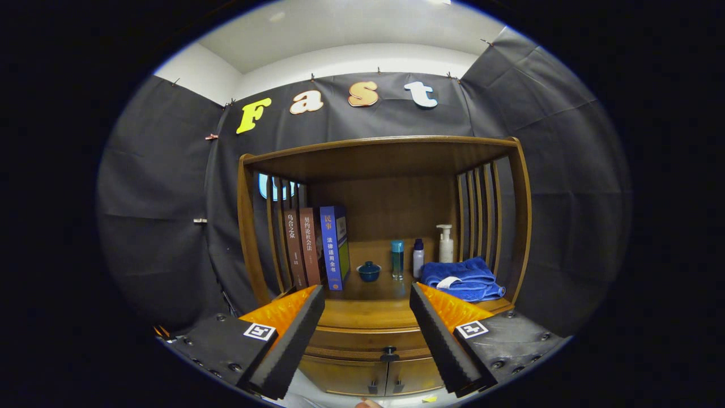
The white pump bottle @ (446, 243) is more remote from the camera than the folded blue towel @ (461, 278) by 19 centimetres.
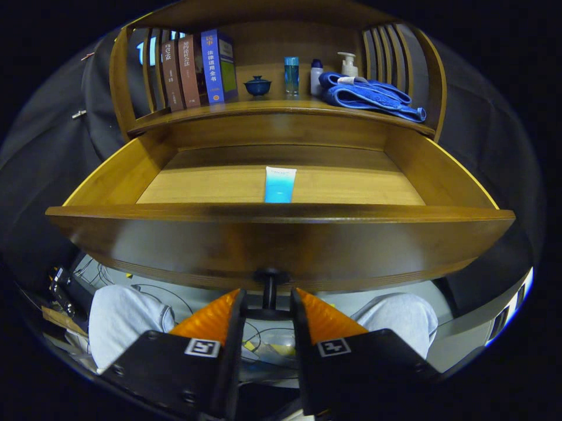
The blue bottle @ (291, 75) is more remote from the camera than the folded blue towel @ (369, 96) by 16 centimetres.
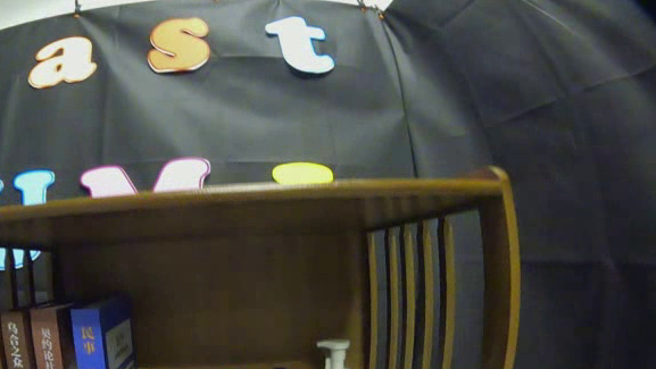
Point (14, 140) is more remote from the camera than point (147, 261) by 34 centimetres.
